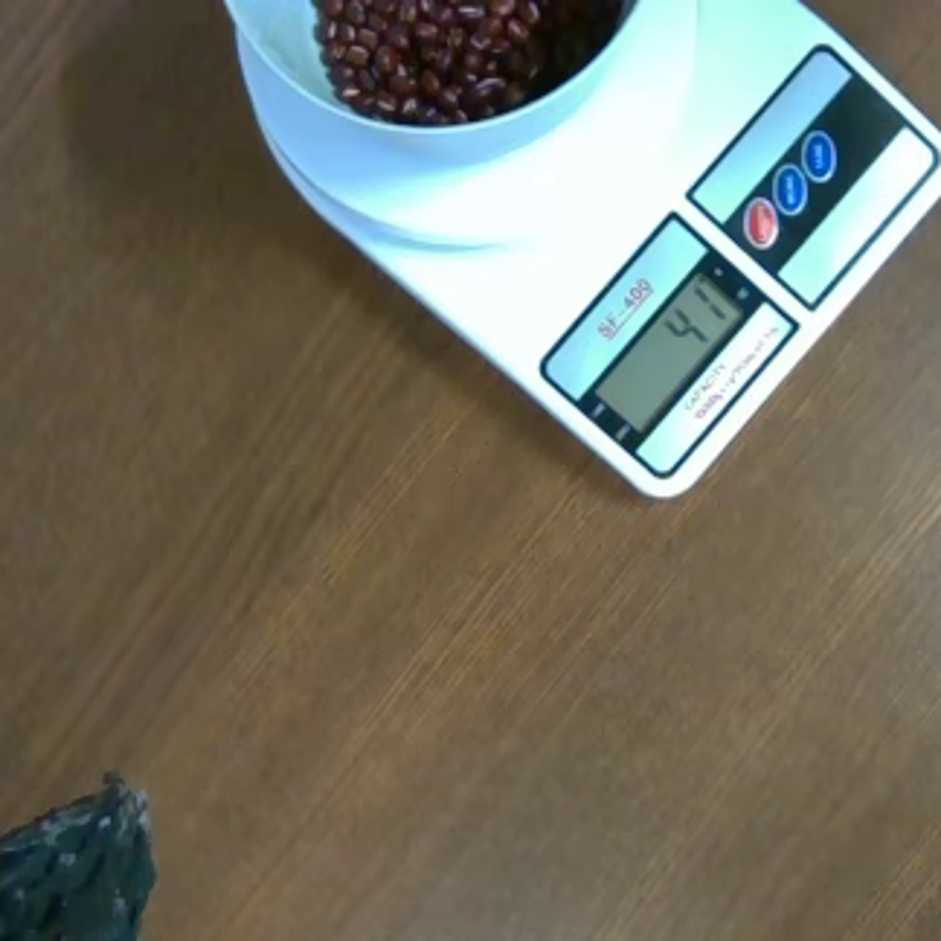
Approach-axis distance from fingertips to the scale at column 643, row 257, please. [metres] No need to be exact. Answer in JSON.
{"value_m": 0.24}
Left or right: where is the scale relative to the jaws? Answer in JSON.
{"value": "right"}
